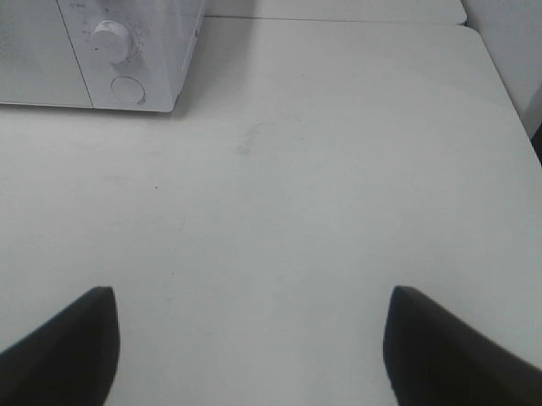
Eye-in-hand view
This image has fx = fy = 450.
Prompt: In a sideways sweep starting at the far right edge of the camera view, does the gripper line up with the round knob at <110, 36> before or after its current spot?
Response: After

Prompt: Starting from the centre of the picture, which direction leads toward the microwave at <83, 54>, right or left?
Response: Left

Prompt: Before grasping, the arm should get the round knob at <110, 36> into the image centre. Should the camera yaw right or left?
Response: Left

